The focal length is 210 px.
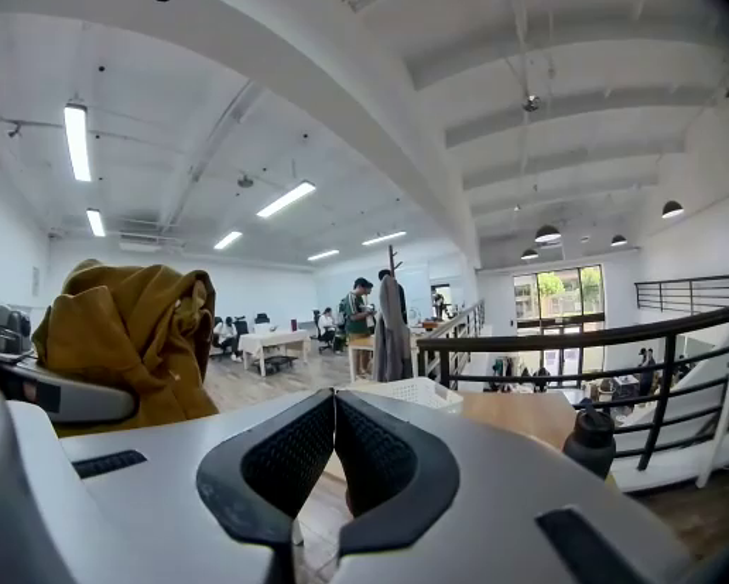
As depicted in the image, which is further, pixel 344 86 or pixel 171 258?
pixel 171 258

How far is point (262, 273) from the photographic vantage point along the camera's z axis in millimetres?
5620

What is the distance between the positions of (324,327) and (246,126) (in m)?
4.350

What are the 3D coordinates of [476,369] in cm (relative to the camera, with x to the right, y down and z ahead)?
(176.4, 120.5, 310.1)

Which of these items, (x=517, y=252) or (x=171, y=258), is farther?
(x=517, y=252)

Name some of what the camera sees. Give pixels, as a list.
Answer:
- garment [123,331]

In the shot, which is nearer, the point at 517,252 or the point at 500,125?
the point at 500,125

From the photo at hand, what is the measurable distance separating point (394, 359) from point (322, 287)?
17.738 ft

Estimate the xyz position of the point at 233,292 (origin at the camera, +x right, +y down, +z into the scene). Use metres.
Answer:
(-3.408, 0.019, 4.957)

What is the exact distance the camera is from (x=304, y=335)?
4221mm

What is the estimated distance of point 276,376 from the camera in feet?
11.241

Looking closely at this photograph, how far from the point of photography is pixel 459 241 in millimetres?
3366

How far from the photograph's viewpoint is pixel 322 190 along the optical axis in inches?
154.14

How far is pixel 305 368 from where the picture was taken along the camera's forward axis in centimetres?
393.7

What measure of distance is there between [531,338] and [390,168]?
4.245 ft

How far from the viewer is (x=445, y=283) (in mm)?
5981

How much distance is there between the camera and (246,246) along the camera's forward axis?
17.038 ft

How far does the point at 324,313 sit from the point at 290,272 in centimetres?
208.9
